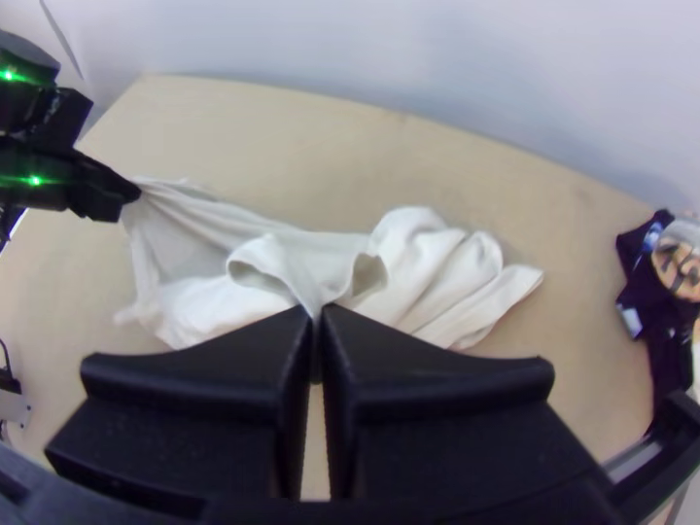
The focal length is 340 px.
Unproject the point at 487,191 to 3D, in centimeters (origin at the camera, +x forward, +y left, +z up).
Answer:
(39.6, -17.8, 8.7)

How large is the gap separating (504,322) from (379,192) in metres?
0.212

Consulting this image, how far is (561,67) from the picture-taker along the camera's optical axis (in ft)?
1.058

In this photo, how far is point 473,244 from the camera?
29.8cm

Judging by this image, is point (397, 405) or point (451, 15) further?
point (451, 15)

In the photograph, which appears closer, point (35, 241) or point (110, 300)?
point (110, 300)

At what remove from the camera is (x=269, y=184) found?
41.3 centimetres

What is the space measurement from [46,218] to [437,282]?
636 millimetres

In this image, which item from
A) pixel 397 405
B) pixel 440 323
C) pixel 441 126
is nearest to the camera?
pixel 397 405

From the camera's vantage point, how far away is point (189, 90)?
521 mm

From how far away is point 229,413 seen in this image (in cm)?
3.8

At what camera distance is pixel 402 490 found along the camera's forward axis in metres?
0.031

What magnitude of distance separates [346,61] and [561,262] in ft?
1.366

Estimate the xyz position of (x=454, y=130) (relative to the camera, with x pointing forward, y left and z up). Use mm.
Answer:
(442, -156, 187)

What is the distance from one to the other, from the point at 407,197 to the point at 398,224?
0.115 meters

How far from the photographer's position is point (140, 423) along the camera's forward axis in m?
0.035

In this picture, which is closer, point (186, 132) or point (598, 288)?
point (598, 288)

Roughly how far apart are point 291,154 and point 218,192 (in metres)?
0.113

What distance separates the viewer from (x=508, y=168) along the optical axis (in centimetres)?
41.1

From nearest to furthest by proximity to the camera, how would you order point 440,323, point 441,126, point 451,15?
point 440,323
point 451,15
point 441,126

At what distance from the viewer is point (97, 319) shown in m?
0.337

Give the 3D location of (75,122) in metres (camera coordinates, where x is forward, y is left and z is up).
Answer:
(0.177, 0.214, 0.103)

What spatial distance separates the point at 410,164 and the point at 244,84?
0.342m
